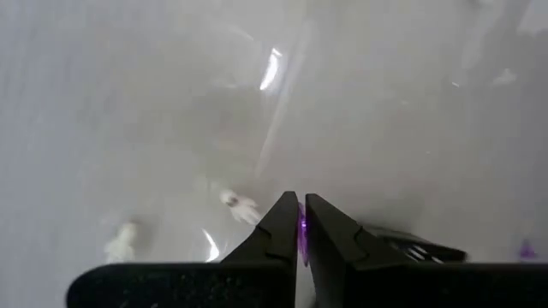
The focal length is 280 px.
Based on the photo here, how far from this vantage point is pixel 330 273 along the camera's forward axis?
0.233ft

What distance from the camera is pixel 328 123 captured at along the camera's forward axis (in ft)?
0.754

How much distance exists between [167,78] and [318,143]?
125mm

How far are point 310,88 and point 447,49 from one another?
0.438ft

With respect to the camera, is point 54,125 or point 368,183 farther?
point 368,183

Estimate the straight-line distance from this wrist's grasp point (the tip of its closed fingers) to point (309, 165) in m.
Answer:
0.128

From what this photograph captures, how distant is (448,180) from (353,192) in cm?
11.5

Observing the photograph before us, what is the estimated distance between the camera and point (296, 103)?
0.712 ft

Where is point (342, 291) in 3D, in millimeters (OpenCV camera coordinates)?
(15, 31, 63)

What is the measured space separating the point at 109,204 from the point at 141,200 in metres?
0.022

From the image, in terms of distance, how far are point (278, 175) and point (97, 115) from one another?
13.5 cm

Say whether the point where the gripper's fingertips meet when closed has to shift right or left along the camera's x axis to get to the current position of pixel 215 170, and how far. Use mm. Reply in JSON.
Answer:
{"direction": "left", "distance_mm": 57}

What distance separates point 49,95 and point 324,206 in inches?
7.18

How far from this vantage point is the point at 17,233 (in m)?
0.185

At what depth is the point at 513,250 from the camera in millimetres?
358

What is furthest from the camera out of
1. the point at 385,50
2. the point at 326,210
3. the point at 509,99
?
the point at 509,99

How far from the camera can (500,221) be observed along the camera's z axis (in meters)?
0.334

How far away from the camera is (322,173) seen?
242 mm

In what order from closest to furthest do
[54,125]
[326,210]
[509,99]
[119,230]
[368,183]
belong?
[326,210], [54,125], [119,230], [368,183], [509,99]

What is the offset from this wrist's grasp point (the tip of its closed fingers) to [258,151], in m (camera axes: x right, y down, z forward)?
(-0.024, -0.023, 0.109)

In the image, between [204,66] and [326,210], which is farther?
[204,66]

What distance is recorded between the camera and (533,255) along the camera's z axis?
0.373 m

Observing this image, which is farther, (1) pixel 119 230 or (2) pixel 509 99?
(2) pixel 509 99

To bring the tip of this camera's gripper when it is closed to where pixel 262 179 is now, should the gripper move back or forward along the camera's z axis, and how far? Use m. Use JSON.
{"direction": "forward", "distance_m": 0.117}

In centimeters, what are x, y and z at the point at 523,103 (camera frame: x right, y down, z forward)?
(26.0, -5.6, 28.8)

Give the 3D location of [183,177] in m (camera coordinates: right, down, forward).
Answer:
(-0.070, 0.016, 0.207)

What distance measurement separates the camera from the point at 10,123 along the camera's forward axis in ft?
0.548
